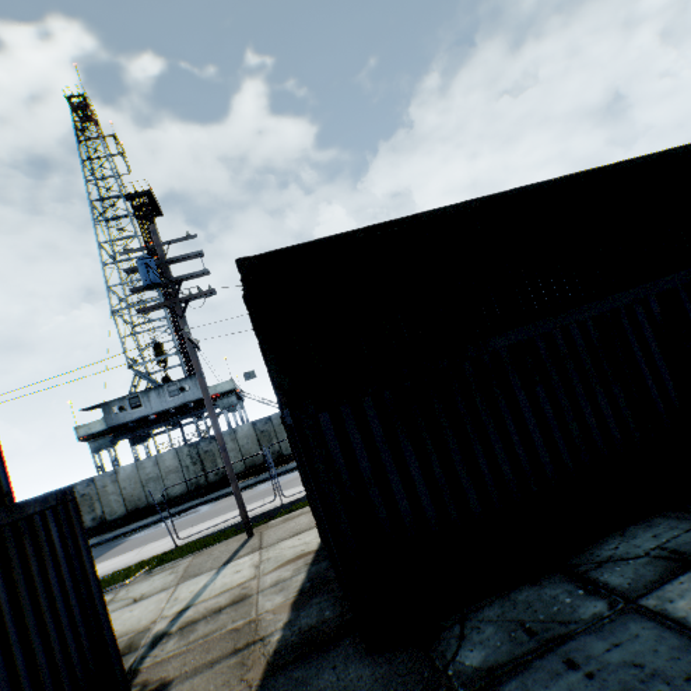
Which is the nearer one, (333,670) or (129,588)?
(333,670)

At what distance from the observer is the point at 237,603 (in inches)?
325

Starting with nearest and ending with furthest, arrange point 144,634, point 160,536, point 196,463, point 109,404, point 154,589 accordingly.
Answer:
point 144,634, point 154,589, point 160,536, point 196,463, point 109,404

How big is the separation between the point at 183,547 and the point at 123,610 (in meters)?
4.53

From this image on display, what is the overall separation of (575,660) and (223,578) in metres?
8.16

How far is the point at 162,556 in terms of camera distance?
14.5m

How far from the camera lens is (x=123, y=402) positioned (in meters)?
31.9

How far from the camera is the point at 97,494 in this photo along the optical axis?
27.5 metres

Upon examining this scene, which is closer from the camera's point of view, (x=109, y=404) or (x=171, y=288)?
(x=171, y=288)

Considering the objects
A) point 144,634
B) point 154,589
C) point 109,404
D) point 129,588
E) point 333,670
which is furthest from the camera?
point 109,404

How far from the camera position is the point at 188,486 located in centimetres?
2836

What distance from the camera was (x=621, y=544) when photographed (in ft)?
18.0

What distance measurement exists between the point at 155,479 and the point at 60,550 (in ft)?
82.0

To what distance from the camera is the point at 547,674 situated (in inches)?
152

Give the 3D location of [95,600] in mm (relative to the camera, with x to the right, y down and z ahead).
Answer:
(-3107, 3212, 5663)

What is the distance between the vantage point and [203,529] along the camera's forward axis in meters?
15.9

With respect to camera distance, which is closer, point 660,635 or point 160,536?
point 660,635

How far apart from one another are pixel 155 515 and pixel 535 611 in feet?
88.5

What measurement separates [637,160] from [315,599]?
1181 cm

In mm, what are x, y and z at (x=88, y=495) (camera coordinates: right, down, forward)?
(-15393, 9166, 27389)

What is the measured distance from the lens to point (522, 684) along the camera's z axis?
3.87 meters

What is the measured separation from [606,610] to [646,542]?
145 centimetres

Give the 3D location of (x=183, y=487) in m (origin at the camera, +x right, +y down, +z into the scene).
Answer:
(-10.07, 9.02, 28.31)
